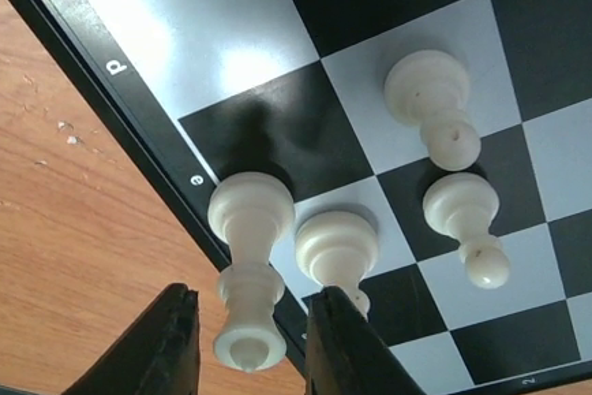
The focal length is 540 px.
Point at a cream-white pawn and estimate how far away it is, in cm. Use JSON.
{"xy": [460, 207], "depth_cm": 11.3}
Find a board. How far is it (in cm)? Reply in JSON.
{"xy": [214, 19], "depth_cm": 9.7}
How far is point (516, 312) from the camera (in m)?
0.14
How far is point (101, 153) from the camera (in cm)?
13.6
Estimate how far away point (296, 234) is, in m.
0.13
